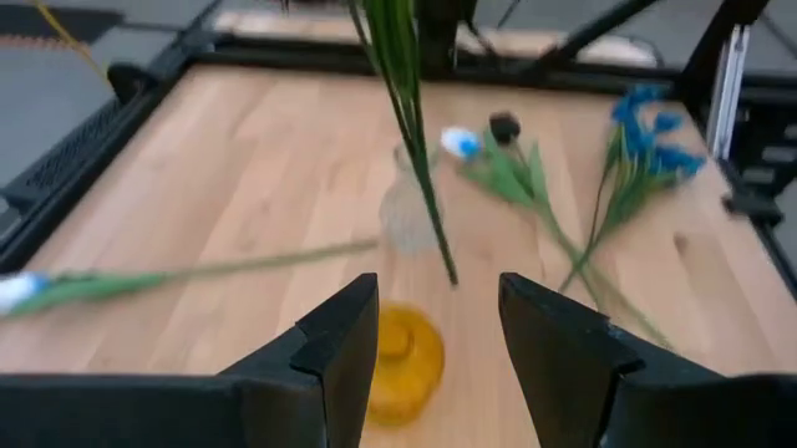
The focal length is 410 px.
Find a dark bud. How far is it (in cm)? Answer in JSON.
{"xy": [504, 126], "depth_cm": 48.7}
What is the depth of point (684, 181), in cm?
47.0
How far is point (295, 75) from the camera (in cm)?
59.8
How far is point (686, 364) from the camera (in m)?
0.060
